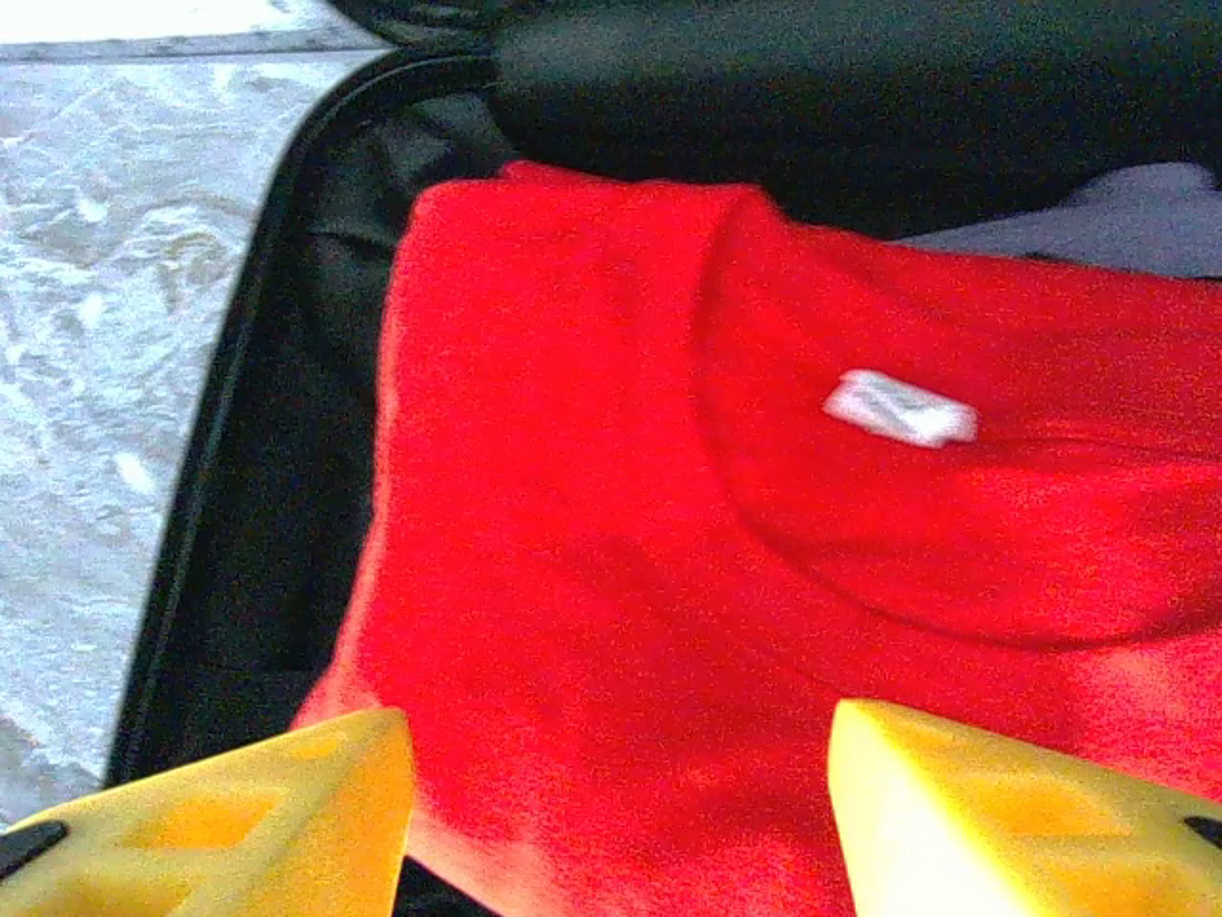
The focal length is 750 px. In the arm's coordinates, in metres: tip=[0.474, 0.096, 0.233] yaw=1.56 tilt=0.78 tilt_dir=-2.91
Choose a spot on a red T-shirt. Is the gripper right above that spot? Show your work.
Red T-shirt: pixel (631, 554)
Spot straight below the gripper: (703, 721)
Offset right in the picture ≈ -0.015 m
Offset up in the picture ≈ 0.038 m
Picture right, in the arm's axes = (cos(yaw), sin(yaw)) = (cos(1.56), sin(1.56)) = (0.011, 1.000)
Picture up, in the arm's axes = (-sin(yaw), cos(yaw)) = (-1.000, 0.011)
Move = offset right × picture right + offset up × picture up = -0.015 × (0.011, 1.000) + 0.038 × (-1.000, 0.011) = (-0.038, -0.015) m
New position = tip + move = (0.474, 0.096) + (-0.038, -0.015) = (0.436, 0.081) m
Length of the move = √((-0.038)² + (-0.015)²) = 0.041 m
Lined up (within 0.02 m)? 0.041 ≥ 0.02, so no
